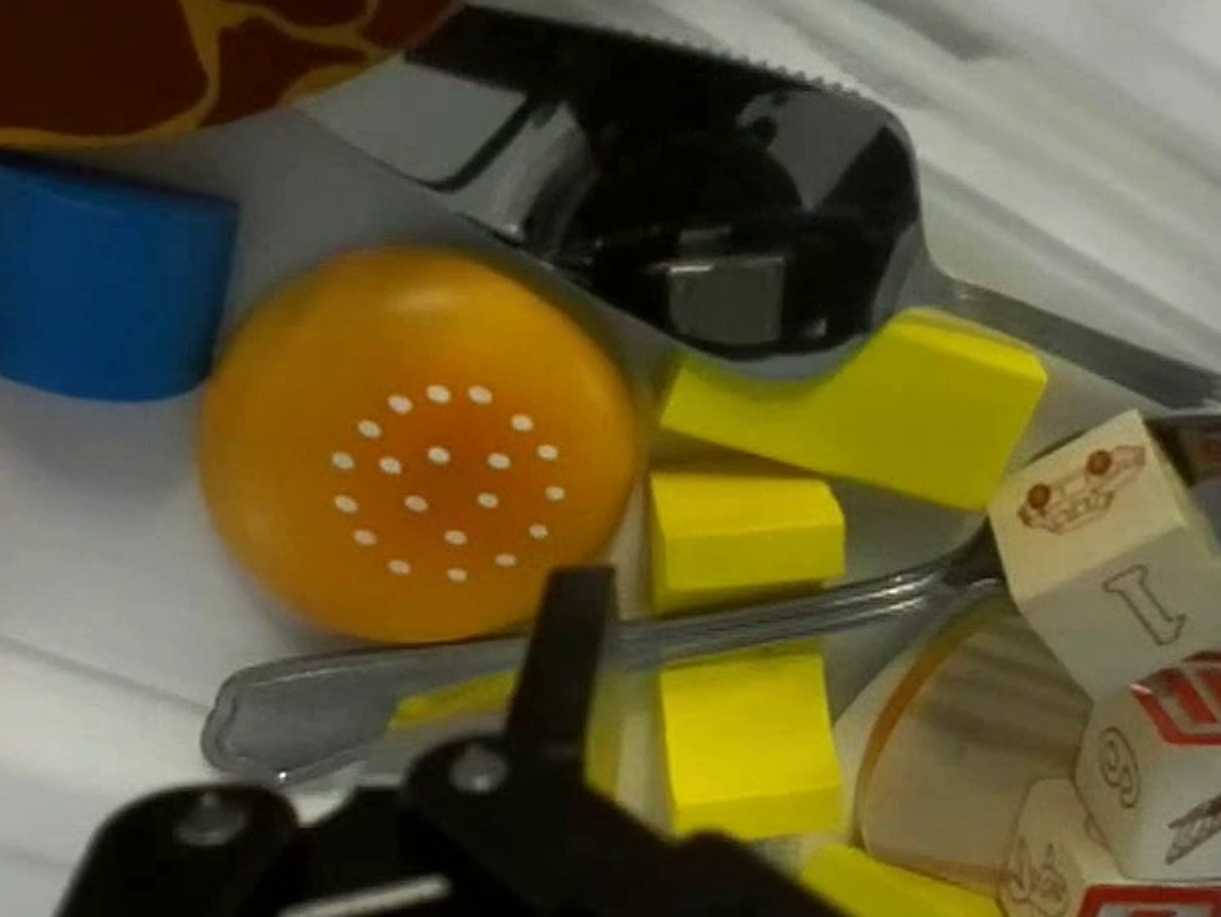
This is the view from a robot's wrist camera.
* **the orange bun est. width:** 7.0cm
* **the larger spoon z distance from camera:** 22.7cm
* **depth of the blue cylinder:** 21.6cm
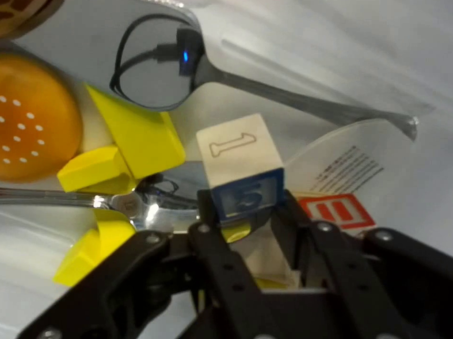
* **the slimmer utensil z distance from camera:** 20.9cm
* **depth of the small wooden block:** 14.3cm
